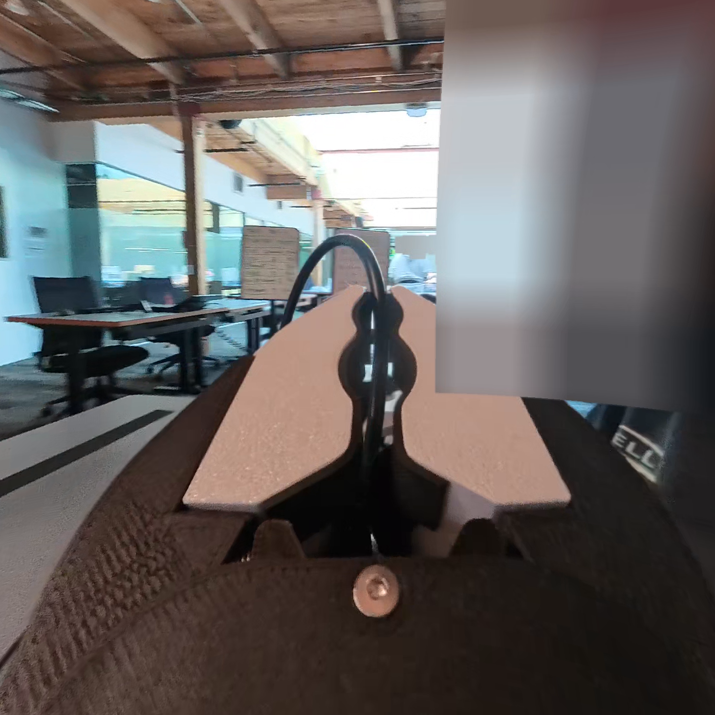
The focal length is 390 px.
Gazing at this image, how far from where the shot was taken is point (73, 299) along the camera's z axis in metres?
2.98

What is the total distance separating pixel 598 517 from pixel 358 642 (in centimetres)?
4.0

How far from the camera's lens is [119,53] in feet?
13.76

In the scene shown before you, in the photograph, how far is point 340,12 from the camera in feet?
11.05

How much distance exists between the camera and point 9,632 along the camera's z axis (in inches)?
13.98

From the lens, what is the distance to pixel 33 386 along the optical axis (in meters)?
3.81

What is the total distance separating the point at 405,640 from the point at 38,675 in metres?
0.04

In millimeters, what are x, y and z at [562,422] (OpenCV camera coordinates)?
(40, 12, 76)

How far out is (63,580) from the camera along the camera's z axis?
6.0 centimetres

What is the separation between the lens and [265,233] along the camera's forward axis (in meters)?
1.71

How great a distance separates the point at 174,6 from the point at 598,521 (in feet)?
16.39

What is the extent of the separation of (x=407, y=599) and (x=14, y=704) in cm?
4.5

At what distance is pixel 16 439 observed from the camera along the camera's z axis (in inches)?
29.30

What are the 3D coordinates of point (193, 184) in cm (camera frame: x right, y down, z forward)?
(-194.3, -209.8, 465.9)

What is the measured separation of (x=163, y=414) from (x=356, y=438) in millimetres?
895

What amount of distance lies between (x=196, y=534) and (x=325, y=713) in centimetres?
3.0

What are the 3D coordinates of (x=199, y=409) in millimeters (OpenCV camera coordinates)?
(-32, 10, 84)

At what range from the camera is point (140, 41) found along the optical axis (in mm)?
3677
